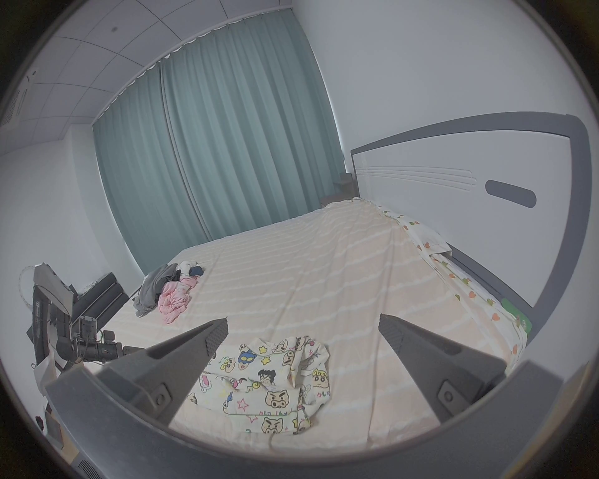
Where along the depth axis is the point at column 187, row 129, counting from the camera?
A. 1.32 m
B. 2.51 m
A
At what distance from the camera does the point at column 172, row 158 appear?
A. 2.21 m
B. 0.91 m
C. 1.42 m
C
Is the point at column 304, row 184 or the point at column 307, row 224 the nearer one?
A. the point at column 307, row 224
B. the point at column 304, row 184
A
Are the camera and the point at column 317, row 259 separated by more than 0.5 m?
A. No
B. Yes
B
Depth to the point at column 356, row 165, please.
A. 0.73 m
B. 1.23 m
B
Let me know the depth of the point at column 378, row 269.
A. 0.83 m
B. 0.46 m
B
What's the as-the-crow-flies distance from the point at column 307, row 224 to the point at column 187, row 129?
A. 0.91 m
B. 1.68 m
B
